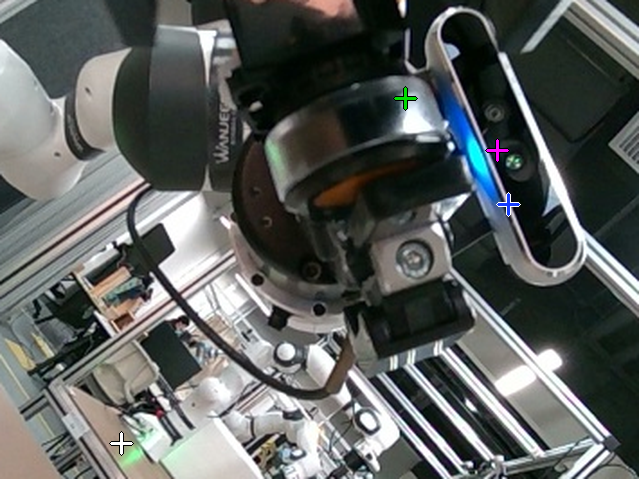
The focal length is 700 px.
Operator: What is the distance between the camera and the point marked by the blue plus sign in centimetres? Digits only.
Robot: 28.6
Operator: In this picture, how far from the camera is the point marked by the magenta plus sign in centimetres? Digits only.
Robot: 29.0
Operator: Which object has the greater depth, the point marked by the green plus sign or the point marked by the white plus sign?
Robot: point marked by the white plus sign
